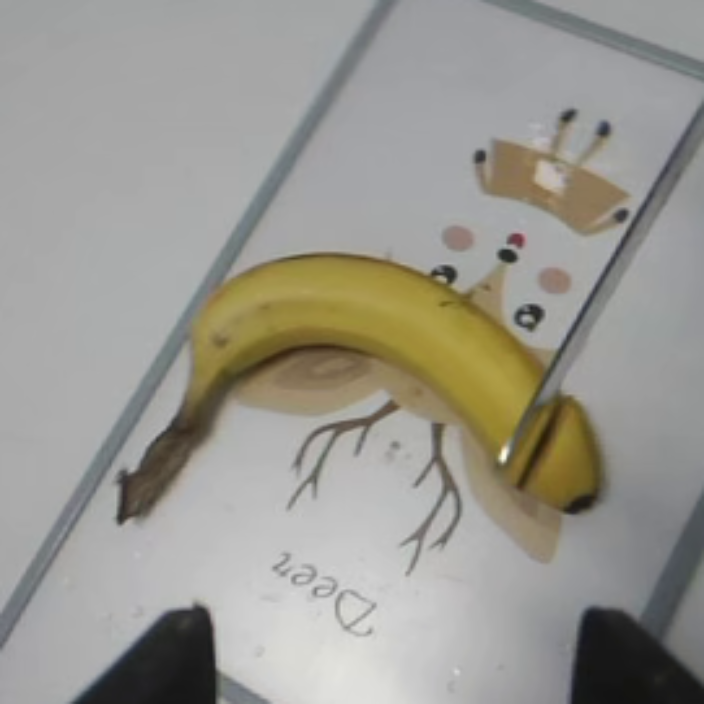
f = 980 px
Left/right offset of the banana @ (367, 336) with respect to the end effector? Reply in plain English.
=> 0.2 in to the left to line up with the banana @ (367, 336).
